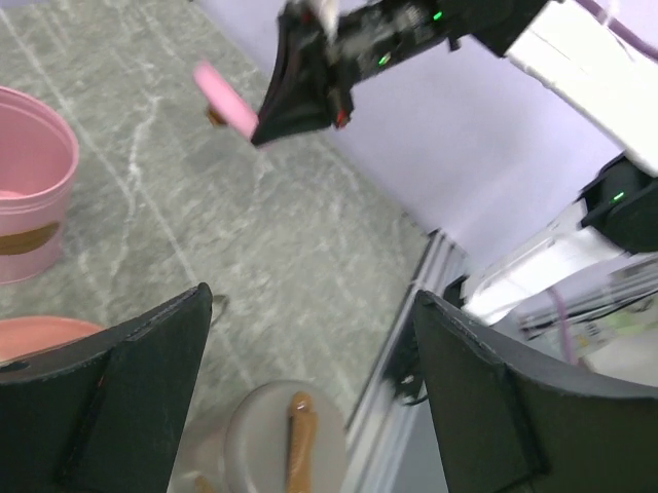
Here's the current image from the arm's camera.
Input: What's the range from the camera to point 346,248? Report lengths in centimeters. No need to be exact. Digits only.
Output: 69
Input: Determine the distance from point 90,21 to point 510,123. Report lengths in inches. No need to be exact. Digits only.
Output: 27
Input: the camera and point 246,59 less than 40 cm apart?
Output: No
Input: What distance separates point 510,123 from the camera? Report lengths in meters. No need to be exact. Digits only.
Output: 0.69
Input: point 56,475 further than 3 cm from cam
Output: Yes
